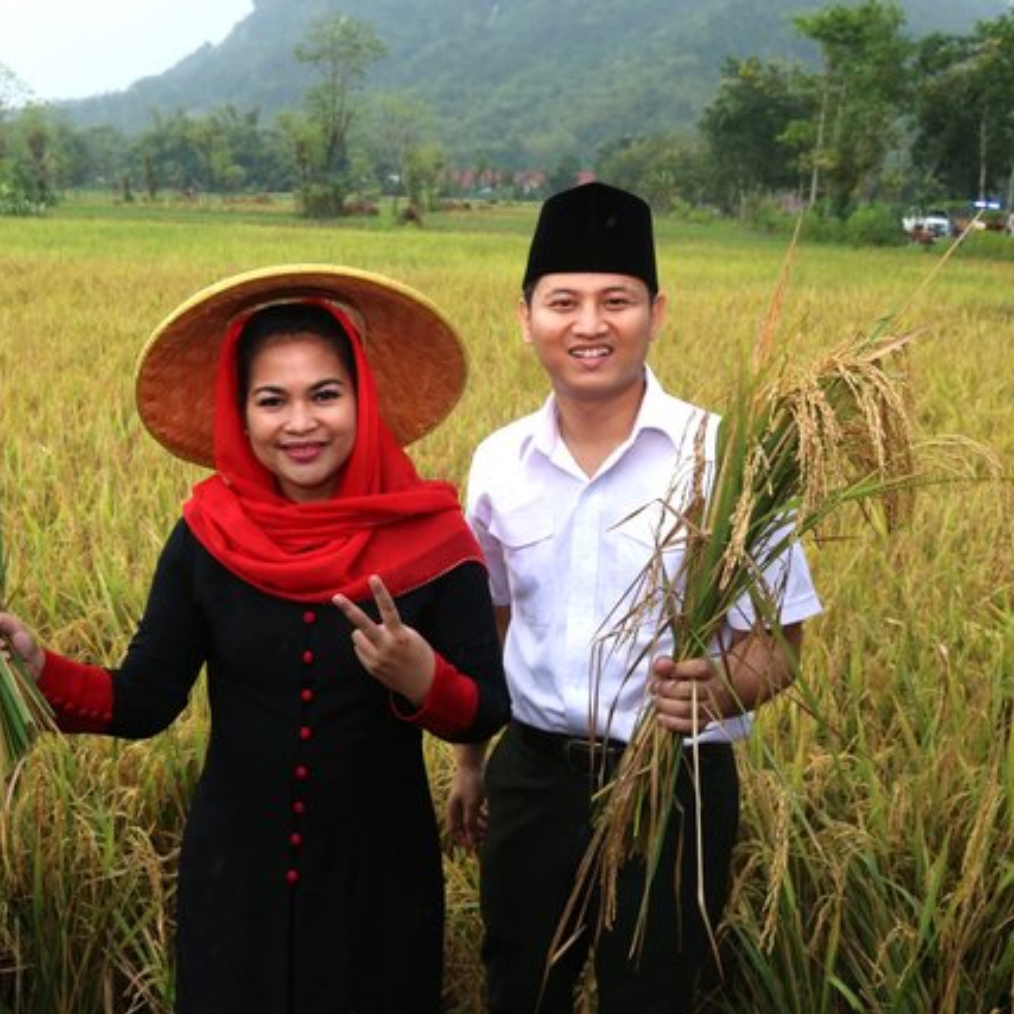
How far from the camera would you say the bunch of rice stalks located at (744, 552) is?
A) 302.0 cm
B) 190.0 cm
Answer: B) 190.0 cm
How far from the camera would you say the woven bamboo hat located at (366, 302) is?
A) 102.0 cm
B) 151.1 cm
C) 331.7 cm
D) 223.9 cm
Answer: D) 223.9 cm
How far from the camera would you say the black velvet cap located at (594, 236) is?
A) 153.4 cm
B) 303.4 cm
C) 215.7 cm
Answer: C) 215.7 cm
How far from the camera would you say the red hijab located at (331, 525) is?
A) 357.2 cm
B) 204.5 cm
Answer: B) 204.5 cm
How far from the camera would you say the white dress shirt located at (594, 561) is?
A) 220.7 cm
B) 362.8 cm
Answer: A) 220.7 cm
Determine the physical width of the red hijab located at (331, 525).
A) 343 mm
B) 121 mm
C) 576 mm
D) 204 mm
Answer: A) 343 mm
